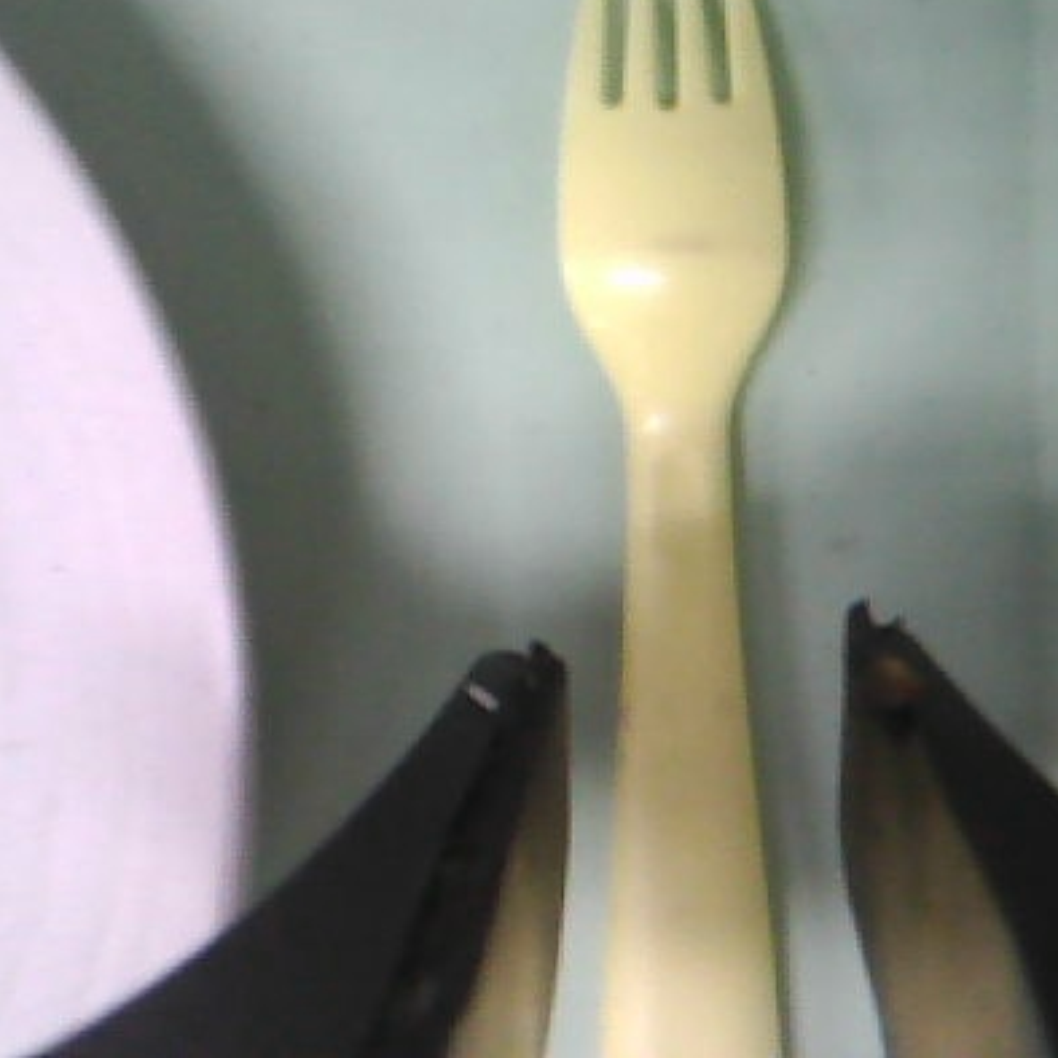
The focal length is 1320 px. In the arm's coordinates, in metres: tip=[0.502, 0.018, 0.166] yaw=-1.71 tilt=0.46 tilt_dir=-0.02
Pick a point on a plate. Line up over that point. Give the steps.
Plate: pixel (33, 688)
Going straight down, the gripper lands at: (723, 691)
Gap right in the image: about -0.081 m
Gap up in the image: about 0.002 m
Image right, in the arm's axes = (cos(yaw), sin(yaw)) = (cos(-1.71), sin(-1.71)) = (-0.139, -0.990)
Image up, in the arm's axes = (-sin(yaw), cos(yaw)) = (0.990, -0.139)
Move = gap right * image right + gap up * image up = -0.081 * (-0.139, -0.990) + 0.002 * (0.990, -0.139) = (0.013, 0.080) m
New position = tip + move = (0.502, 0.018) + (0.013, 0.080) = (0.515, 0.098) m
Distance to move = sqrt(0.013^2 + 0.080^2) = 0.081 m
Lined up before moving (within 0.02 m)? 0.081 >= 0.02, so no
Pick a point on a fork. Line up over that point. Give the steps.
Fork: pixel (672, 240)
Going straight down, the gripper lands at: (723, 691)
Gap right in the image: about -0.003 m
Gap up in the image: about 0.051 m
Image right, in the arm's axes = (cos(yaw), sin(yaw)) = (cos(-1.71), sin(-1.71)) = (-0.139, -0.990)
Image up, in the arm's axes = (-sin(yaw), cos(yaw)) = (0.990, -0.139)
Move = gap right * image right + gap up * image up = -0.003 * (-0.139, -0.990) + 0.051 * (0.990, -0.139) = (0.051, -0.004) m
New position = tip + move = (0.502, 0.018) + (0.051, -0.004) = (0.553, 0.014) m
Distance to move = sqrt(0.051^2 + (-0.004)^2) = 0.051 m
Lined up before moving (within 0.02 m)? 0.051 >= 0.02, so no
